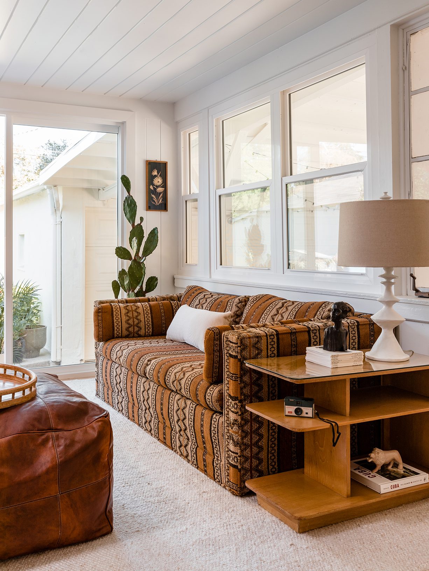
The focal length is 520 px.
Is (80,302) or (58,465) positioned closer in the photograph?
(58,465)

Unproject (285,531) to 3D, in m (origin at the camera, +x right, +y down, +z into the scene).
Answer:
(0.26, 0.91, 1.94)

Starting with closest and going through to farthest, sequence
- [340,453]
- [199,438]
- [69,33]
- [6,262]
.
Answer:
[340,453]
[199,438]
[69,33]
[6,262]

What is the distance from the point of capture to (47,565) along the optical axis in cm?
172

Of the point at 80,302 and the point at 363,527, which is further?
the point at 80,302

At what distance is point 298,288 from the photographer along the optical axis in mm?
3320

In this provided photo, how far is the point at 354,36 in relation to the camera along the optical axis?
2908mm

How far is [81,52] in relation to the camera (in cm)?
356

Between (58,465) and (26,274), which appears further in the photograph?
(26,274)

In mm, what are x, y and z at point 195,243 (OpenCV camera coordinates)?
(-176, -379, 4734)

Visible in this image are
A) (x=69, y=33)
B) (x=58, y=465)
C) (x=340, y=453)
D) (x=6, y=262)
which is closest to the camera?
(x=58, y=465)

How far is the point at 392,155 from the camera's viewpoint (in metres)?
2.68

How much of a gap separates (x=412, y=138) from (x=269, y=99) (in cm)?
127

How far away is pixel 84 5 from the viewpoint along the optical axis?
289cm

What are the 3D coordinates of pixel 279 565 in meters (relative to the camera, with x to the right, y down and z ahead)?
(0.21, 0.92, 1.72)

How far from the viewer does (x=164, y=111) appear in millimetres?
4844

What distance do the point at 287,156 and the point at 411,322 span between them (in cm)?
146

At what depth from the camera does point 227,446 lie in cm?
223

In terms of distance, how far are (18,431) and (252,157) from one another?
2732 millimetres

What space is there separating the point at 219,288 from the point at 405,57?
2.17 m

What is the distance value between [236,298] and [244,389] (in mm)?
1235

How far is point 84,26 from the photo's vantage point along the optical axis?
10.3 feet

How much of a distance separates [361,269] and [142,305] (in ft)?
5.54
